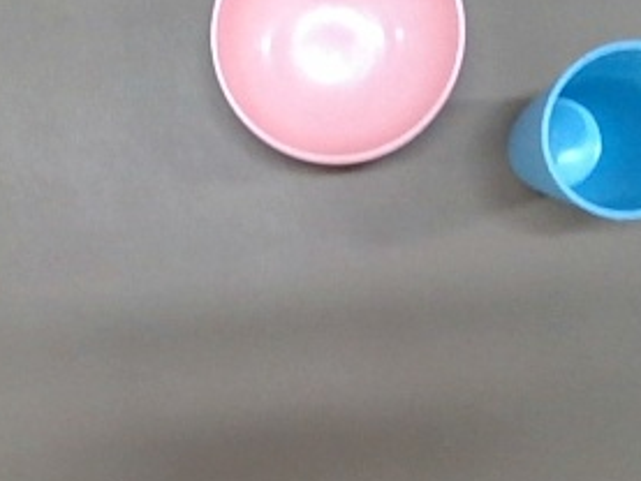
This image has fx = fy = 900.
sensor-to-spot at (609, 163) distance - 539 mm
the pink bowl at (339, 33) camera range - 532 mm
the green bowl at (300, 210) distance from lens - not in this picture
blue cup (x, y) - (625, 132)
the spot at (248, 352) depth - 547 mm
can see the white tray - no
